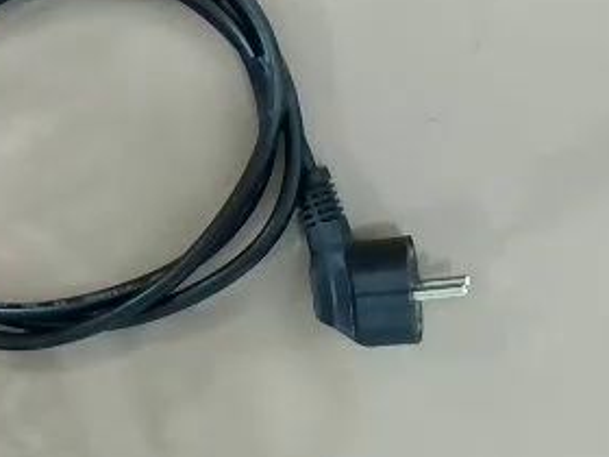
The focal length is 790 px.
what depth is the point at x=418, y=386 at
29.5 cm
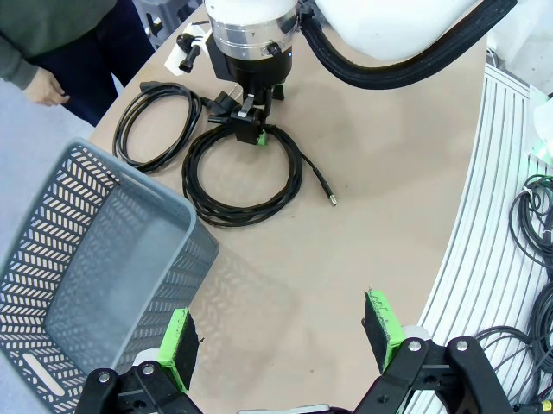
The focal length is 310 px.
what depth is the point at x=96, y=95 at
79.7 cm
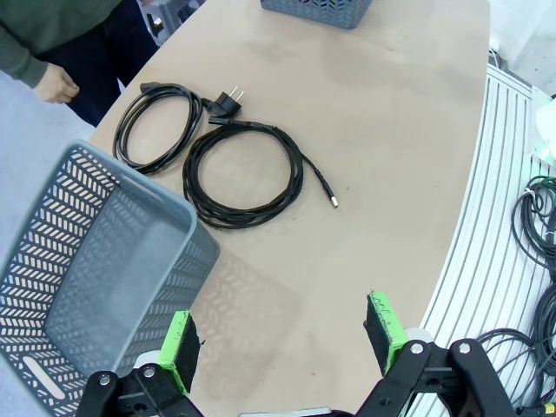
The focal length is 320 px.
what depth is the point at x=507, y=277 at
49.2 cm
